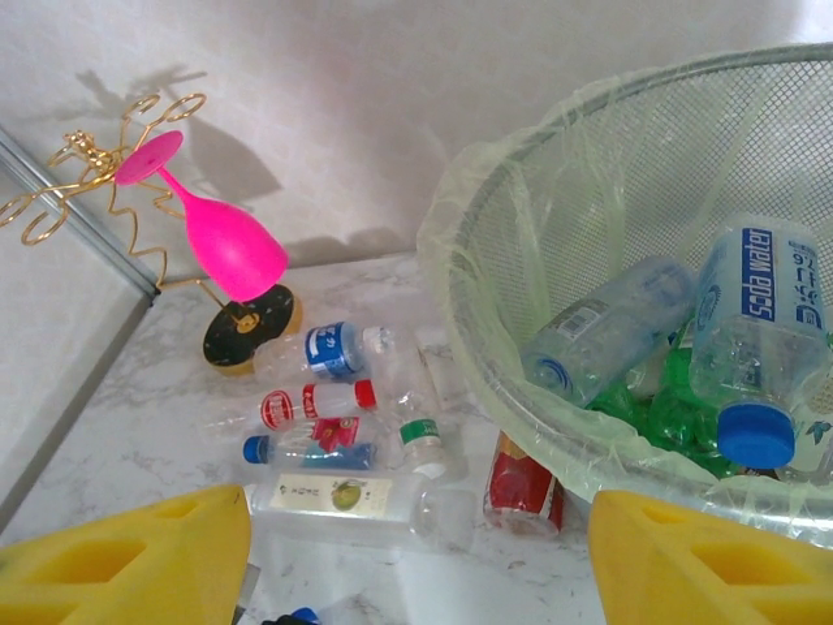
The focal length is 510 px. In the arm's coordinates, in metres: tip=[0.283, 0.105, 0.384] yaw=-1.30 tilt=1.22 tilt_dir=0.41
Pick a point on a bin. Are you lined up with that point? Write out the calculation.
Bin: at (521, 261)
Spot straight below the gripper: below the image
Error right in the image ≈ 0.019 m
Error up in the image ≈ 0.200 m
Image right, in the arm's axes = (cos(yaw), sin(yaw)) = (cos(-1.30), sin(-1.30)) = (0.267, -0.964)
Image up, in the arm's axes = (-sin(yaw), cos(yaw)) = (0.964, 0.267)
Move = error right × image right + error up × image up = 0.019 × (0.267, -0.964) + 0.200 × (0.964, 0.267) = (0.198, 0.035) m
Target = tip + move = (0.283, 0.105) + (0.198, 0.035) = (0.481, 0.140) m
Distance to move = √(0.198² + 0.035²) = 0.201 m
Lined up (within 0.02 m)? 0.201 ≥ 0.02, so no
